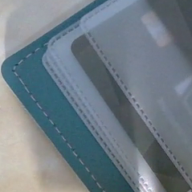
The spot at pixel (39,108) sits 0.096 m from the camera.
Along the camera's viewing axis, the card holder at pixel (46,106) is 0.096 m out.
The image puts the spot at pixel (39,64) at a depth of 0.096 m.
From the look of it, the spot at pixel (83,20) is 0.093 m from the camera.
